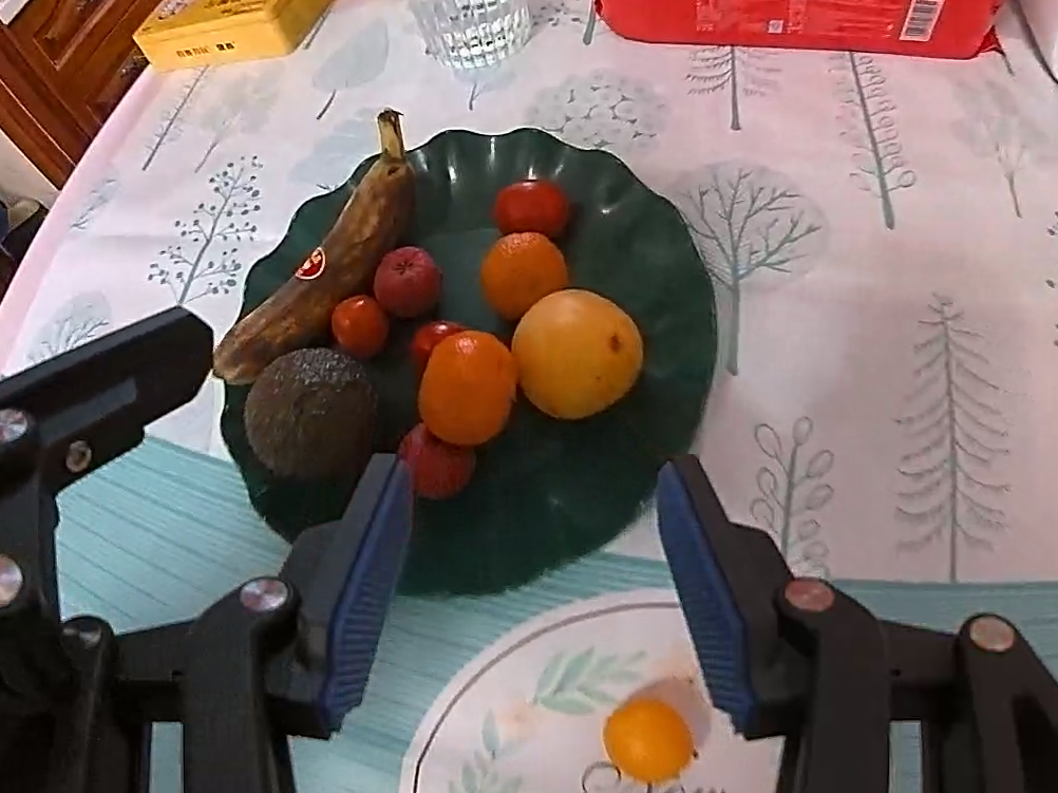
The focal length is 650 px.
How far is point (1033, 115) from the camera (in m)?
0.32
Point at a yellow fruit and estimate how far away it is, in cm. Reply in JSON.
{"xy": [577, 355], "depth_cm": 24.8}
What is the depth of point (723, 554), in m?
0.09
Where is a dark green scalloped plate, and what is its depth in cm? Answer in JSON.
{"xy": [669, 252], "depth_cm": 29.6}
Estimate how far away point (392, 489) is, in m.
0.10
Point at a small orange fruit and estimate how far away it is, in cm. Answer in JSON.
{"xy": [648, 738], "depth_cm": 19.1}
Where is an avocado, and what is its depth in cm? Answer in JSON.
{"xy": [310, 416], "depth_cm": 24.3}
